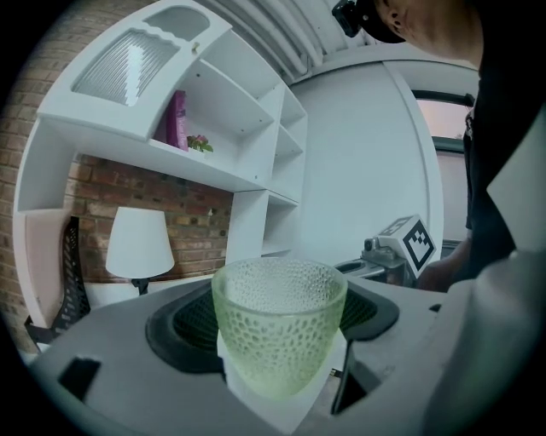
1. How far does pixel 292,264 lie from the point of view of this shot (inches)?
Roughly 4.5 in
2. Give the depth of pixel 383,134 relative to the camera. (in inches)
Roughly 23.8 in
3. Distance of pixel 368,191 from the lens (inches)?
Roughly 25.8 in
